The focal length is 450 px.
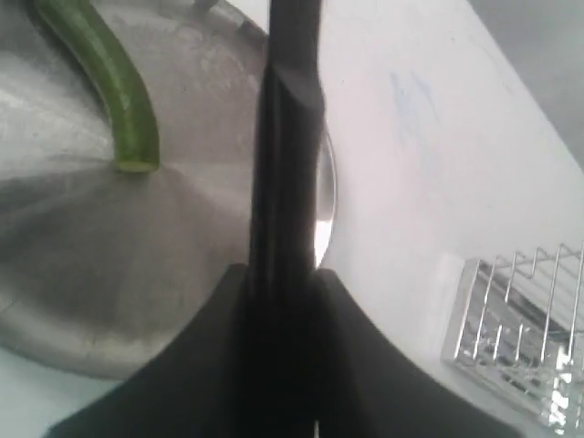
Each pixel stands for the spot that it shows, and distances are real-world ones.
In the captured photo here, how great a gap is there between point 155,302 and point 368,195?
0.660 feet

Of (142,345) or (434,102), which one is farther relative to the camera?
(434,102)

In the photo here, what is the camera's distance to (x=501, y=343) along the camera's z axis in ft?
1.31

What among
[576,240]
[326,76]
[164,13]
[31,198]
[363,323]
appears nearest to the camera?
[363,323]

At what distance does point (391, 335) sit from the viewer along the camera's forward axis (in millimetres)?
91

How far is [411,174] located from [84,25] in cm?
29.5

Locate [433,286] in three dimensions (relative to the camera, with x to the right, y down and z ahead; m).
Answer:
(0.125, 0.077, 0.394)

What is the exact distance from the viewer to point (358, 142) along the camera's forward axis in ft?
1.33

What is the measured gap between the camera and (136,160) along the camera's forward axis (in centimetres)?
28.1

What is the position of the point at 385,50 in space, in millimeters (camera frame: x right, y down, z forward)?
(97, -151, 465)

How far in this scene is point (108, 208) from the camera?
27.5 cm

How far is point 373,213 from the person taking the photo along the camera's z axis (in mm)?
387

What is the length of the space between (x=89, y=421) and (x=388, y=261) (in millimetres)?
334

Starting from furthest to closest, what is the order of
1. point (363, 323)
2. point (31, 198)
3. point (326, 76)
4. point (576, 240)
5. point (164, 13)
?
point (576, 240) > point (326, 76) > point (164, 13) > point (31, 198) > point (363, 323)

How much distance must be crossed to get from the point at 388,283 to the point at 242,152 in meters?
0.16

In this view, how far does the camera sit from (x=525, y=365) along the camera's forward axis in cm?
40.6

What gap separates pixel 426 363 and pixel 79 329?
223 millimetres

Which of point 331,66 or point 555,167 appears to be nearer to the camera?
point 331,66

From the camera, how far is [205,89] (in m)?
0.33

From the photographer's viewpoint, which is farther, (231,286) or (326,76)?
(326,76)

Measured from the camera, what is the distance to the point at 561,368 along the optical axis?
42.1cm

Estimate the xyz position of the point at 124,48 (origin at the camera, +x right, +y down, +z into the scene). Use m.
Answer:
(-0.113, -0.101, 0.307)

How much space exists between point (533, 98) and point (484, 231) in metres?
0.29
